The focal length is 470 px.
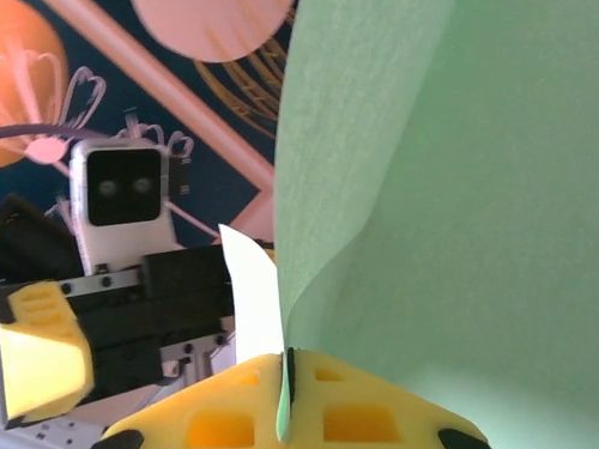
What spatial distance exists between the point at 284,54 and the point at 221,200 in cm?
25.9

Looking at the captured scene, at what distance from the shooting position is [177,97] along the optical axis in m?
0.723

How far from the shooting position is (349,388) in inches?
2.98

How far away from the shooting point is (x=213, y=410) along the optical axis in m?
0.071

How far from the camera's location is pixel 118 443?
61mm

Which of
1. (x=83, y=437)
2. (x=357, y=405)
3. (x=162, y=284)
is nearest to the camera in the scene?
(x=357, y=405)

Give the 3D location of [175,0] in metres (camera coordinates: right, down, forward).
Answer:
(-0.183, -0.331, 0.677)

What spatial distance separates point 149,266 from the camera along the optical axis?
251mm

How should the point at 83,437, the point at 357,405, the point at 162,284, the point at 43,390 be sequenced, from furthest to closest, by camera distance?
1. the point at 83,437
2. the point at 162,284
3. the point at 43,390
4. the point at 357,405

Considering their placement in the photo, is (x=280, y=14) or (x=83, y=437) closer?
(x=83, y=437)

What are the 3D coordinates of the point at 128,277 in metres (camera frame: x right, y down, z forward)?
(-0.092, 0.028, 0.253)

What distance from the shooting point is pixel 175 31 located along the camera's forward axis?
692 mm

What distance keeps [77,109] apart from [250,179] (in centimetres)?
28.9

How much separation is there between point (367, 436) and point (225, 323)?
0.217 m

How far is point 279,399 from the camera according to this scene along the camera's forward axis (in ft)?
0.238

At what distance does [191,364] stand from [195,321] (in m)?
0.027

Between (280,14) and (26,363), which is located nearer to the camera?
(26,363)

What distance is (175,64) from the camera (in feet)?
2.316

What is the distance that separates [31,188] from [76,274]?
50.3 cm

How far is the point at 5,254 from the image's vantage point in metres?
0.271

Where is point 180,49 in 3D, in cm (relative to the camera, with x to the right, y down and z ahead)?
(-18.1, -26.6, 70.1)

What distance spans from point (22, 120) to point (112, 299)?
1.823ft

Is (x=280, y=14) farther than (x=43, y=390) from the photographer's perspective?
Yes
